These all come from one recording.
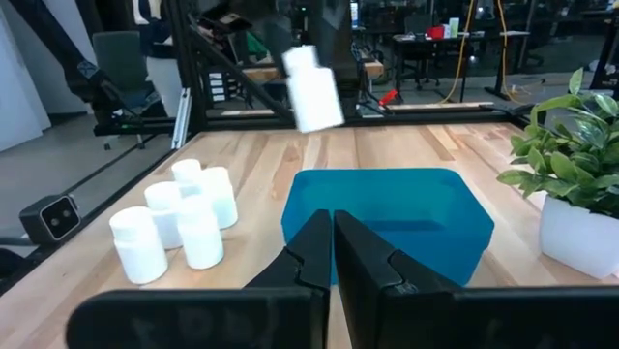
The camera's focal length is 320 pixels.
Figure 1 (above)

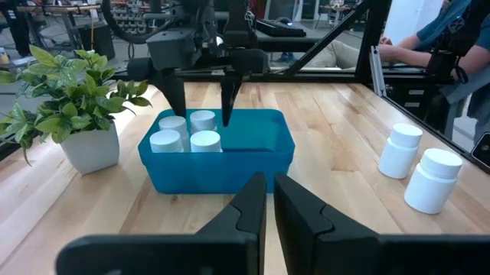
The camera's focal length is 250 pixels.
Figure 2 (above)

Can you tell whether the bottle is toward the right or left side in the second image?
Right
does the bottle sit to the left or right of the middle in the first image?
Left
